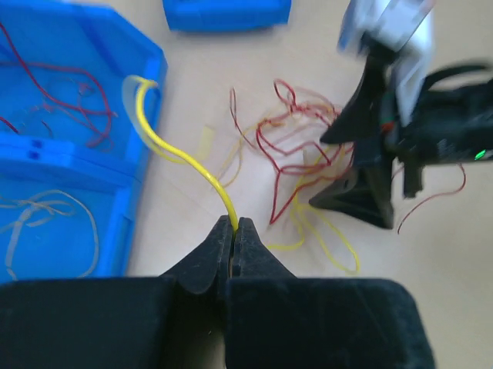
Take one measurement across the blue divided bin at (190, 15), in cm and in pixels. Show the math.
Physical size ≈ 15.0 cm
Edges: (166, 16), (288, 16)
Size in pixels = 288 - 166 = 122 px
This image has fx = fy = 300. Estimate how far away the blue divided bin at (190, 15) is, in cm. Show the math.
Distance from the camera = focal length × physical size / size in pixels = 300 × 15.0 / 122 = 36.9 cm
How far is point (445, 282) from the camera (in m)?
0.35
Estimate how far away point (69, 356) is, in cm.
2.9
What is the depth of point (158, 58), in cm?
33.5
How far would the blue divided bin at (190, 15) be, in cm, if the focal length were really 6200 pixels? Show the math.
Distance from the camera = focal length × physical size / size in pixels = 6200 × 15.0 / 122 = 762.3 cm
